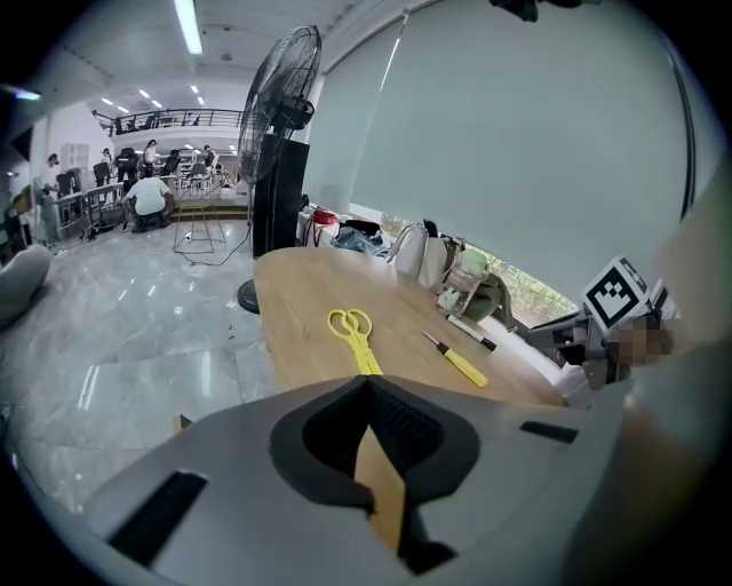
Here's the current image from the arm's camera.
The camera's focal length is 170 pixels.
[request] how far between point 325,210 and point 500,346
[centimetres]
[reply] Roughly 181.0 cm in a straight line.
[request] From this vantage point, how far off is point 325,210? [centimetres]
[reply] That's 167.7 cm.
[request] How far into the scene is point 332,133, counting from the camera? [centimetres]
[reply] Depth: 145.0 cm.
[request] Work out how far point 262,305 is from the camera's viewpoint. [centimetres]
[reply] Depth: 31.1 cm.
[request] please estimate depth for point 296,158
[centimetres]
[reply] It's about 117.1 cm away.
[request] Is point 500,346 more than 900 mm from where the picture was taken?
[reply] no
